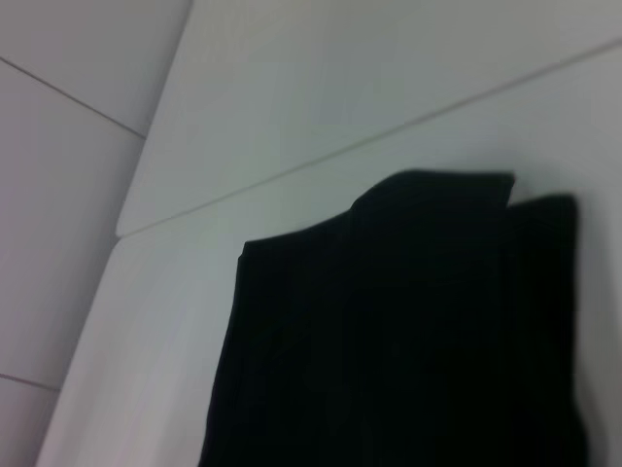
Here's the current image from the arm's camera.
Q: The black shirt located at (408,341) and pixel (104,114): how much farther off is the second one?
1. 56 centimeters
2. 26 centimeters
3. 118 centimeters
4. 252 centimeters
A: 1
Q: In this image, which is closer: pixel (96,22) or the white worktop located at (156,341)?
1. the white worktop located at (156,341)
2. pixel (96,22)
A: 1
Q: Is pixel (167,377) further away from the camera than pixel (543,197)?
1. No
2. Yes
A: 2
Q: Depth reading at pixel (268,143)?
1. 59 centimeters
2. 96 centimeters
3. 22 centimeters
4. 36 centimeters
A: 1
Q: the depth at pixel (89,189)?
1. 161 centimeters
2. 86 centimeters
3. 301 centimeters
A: 2
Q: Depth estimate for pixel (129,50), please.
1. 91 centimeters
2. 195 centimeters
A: 1
